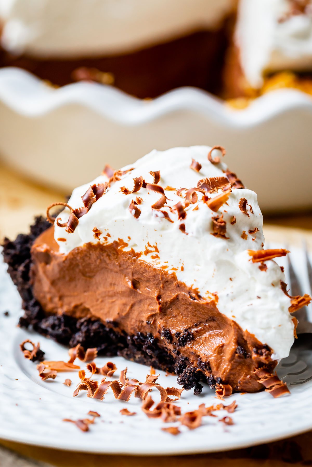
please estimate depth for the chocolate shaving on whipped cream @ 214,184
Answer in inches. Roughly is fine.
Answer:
15 inches
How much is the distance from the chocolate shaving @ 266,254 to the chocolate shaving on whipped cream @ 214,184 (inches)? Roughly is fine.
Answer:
2 inches
